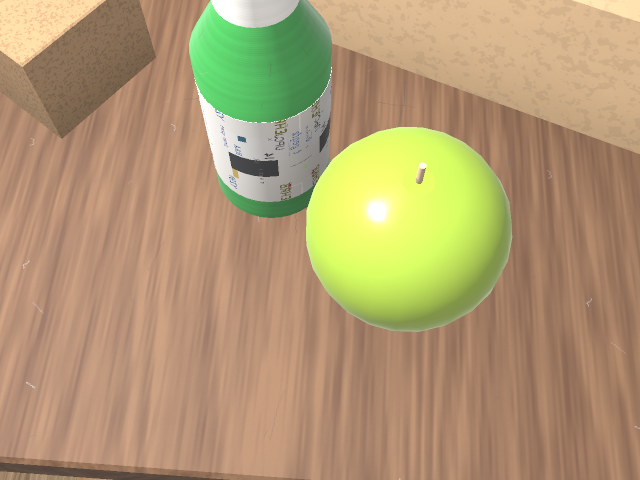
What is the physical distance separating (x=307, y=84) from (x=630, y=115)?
0.162 metres

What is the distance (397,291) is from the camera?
25.8 centimetres

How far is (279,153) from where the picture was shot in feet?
0.942

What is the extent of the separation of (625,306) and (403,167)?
0.420 feet

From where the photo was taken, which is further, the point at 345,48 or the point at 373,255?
the point at 345,48

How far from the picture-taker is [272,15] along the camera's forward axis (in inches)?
9.30

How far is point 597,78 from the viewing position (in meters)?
0.322

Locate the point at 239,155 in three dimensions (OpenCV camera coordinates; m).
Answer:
(-0.032, -0.033, 0.291)

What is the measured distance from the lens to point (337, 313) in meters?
0.313

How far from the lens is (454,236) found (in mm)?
253

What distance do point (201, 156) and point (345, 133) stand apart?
0.229 ft

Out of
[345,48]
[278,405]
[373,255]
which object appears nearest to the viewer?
[373,255]

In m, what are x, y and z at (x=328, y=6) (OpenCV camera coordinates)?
(0.004, -0.114, 0.357)

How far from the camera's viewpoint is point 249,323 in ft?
1.021

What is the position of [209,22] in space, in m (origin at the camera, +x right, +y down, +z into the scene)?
(-0.038, -0.074, 0.250)

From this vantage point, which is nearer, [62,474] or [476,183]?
[476,183]

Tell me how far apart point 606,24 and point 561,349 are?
0.439 feet

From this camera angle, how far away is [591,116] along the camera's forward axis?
1.124 ft

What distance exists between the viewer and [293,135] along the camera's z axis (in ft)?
0.917

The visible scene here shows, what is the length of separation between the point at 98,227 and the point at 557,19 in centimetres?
21.8

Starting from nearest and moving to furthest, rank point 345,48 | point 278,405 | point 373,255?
1. point 373,255
2. point 278,405
3. point 345,48

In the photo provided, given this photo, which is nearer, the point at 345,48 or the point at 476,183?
the point at 476,183

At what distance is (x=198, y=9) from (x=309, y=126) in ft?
0.480
